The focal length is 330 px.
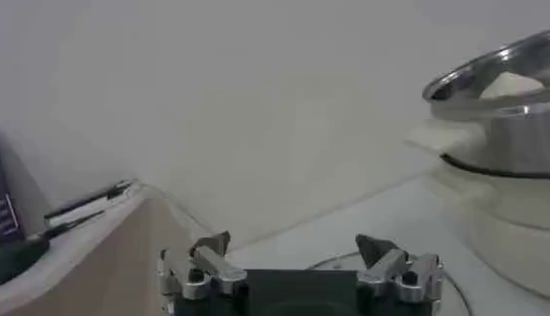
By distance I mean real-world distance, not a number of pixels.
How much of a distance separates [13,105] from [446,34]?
0.878 meters

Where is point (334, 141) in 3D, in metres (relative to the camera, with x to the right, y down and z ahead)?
(0.123, -0.034, 0.671)

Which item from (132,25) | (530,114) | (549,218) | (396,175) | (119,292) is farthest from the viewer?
(119,292)

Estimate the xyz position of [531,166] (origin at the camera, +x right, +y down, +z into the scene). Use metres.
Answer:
(0.213, 0.007, 0.266)

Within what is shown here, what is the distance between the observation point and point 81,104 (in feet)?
2.185

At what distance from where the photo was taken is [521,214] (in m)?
0.299

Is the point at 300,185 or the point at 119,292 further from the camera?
the point at 119,292

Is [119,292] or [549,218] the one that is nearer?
[549,218]

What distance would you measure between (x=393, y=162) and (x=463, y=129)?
0.391 metres

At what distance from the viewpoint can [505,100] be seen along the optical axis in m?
0.258

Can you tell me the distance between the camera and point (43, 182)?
713mm

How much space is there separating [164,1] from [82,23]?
16.7 centimetres

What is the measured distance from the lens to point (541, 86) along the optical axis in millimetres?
386

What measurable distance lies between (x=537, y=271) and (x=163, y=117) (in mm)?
632

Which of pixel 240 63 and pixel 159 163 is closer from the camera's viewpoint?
pixel 240 63

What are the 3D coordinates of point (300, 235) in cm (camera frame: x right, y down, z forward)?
(5.2, 16.1, 67.0)

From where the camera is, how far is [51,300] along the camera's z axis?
29.96 inches

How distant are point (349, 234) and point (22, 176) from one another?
0.705m

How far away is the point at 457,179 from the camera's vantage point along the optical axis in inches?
13.36

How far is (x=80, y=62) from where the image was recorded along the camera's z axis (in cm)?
64.4

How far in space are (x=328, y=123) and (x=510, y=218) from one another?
39.0 centimetres

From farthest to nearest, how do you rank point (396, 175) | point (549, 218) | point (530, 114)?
point (396, 175) → point (549, 218) → point (530, 114)

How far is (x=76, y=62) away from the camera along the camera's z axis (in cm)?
64.4
